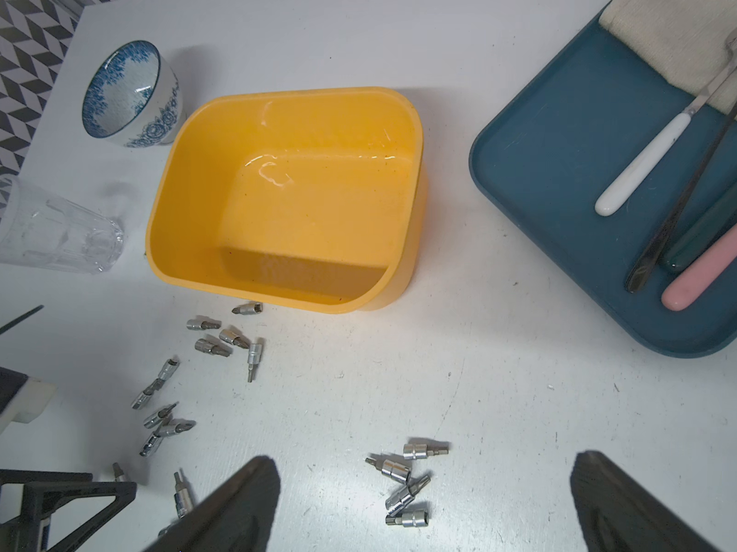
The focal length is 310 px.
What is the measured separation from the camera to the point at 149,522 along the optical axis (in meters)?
0.295

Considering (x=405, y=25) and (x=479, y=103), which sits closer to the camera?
(x=479, y=103)

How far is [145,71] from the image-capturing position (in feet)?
1.359

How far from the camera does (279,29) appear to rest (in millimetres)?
389

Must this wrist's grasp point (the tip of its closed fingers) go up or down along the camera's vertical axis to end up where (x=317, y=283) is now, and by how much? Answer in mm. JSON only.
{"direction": "up", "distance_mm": 47}

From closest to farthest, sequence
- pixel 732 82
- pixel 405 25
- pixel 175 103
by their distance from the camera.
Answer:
pixel 732 82 → pixel 405 25 → pixel 175 103

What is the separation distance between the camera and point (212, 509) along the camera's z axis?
0.230ft

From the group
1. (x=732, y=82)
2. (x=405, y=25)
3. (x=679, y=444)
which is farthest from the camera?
(x=405, y=25)

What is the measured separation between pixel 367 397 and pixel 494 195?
0.621 ft

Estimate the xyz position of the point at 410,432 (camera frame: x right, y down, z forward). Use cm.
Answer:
(3.4, 11.4, 23.7)

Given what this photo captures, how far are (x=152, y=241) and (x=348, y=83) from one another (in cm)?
24.0

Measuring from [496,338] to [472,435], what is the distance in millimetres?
69

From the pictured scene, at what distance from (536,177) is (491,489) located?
0.225 metres

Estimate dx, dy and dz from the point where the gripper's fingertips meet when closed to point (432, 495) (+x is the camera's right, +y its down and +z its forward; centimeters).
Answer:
(3.5, 9.8, 12.9)

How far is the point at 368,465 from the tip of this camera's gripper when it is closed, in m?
0.173

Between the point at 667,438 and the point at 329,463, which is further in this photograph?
the point at 329,463

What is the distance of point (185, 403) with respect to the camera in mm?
312

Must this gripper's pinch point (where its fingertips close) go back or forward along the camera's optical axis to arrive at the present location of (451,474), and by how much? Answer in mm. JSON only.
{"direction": "forward", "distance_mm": 128}

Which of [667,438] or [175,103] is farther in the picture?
[175,103]

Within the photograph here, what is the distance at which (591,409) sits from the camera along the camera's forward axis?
0.650 feet

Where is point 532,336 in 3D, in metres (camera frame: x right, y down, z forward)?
(0.124, 0.042, 0.222)

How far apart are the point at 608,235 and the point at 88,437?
51.9 centimetres

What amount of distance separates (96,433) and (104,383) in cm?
4.6

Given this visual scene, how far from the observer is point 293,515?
252 millimetres

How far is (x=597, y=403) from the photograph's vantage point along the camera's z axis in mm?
198

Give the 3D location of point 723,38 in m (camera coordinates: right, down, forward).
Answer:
(0.253, -0.158, 0.203)

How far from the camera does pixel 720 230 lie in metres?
0.185
